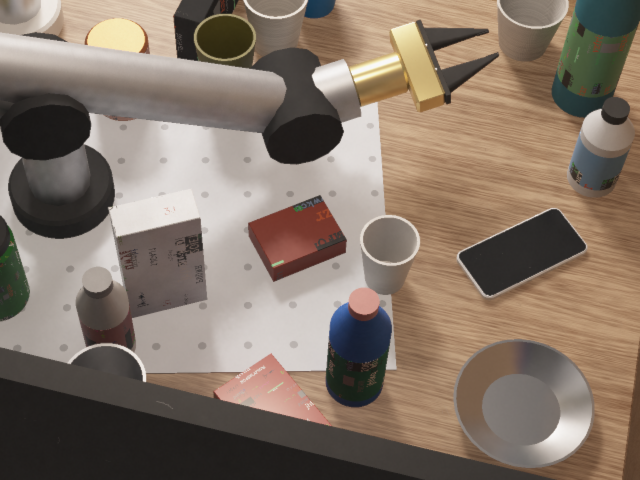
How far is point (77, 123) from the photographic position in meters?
1.340

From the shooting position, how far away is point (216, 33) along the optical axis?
1554mm

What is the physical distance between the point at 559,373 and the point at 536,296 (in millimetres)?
105

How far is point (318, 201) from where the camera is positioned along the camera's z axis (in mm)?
1496

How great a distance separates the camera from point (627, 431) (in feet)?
4.555

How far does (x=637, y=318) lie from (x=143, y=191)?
58.8cm

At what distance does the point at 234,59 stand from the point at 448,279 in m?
0.353

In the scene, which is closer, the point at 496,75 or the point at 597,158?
the point at 597,158

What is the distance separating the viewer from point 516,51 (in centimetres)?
164.4

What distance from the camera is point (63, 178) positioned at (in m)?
1.436

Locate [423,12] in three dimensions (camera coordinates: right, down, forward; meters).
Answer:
(0.135, -0.297, 1.701)

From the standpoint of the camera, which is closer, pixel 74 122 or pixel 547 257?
pixel 74 122

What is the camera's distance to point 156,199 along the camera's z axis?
1325 mm

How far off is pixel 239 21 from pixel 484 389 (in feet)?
1.699

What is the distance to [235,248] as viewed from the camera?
149.4cm

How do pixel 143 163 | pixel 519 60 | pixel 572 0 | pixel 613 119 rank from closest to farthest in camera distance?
pixel 613 119, pixel 143 163, pixel 519 60, pixel 572 0

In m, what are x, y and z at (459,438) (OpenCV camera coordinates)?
(0.148, 0.210, 1.378)
